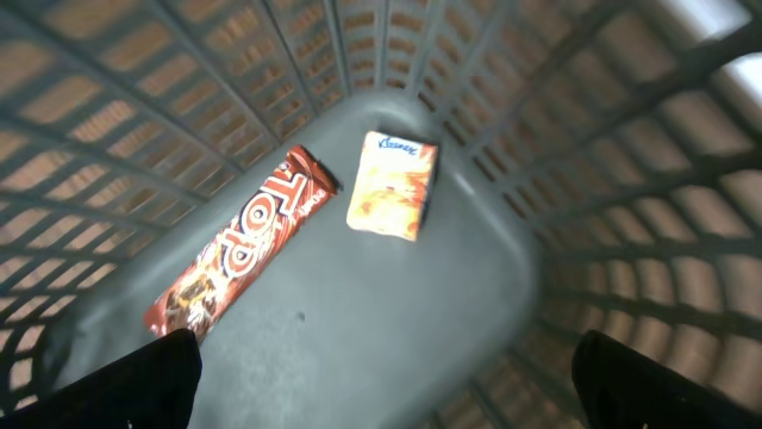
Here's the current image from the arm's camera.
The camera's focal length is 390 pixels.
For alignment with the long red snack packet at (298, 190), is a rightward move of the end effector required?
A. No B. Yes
A
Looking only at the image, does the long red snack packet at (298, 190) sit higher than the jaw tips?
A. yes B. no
A
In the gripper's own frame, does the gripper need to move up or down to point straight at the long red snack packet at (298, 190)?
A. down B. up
A
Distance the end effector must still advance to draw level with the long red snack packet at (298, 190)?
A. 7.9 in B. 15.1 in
A
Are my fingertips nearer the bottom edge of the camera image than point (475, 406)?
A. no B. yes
A
